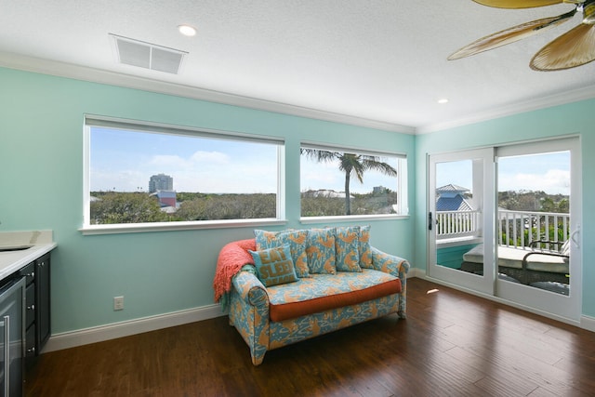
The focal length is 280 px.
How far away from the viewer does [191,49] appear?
2.20 meters

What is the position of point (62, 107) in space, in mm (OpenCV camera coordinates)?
(-2095, -813, 2477)

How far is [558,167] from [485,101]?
3.59 feet

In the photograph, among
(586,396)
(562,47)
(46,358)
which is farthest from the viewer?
(46,358)

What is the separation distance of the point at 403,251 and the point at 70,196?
4470 millimetres

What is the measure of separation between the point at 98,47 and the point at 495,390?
12.8 ft

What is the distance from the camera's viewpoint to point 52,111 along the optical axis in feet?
8.03

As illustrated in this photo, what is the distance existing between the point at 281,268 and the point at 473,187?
303cm

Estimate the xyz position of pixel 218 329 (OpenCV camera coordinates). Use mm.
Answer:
(-810, 1352, 2861)

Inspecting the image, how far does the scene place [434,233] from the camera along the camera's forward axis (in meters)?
4.41

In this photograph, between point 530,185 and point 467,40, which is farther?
point 530,185

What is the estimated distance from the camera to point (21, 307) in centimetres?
174

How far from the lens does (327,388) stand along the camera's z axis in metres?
1.98

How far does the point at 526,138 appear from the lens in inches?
131

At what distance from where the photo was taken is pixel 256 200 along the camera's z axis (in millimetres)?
3516

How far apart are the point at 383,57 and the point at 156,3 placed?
1.67 m

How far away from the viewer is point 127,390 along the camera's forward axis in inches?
77.4

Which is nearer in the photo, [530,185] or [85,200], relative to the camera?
[85,200]

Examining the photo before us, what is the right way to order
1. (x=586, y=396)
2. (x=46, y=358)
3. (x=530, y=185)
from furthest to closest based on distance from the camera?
(x=530, y=185) → (x=46, y=358) → (x=586, y=396)

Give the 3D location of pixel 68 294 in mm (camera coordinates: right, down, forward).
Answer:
(-2060, 861, 2494)

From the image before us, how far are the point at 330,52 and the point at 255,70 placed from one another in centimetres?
72

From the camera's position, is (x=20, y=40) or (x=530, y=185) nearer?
(x=20, y=40)

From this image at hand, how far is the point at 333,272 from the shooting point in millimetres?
3082
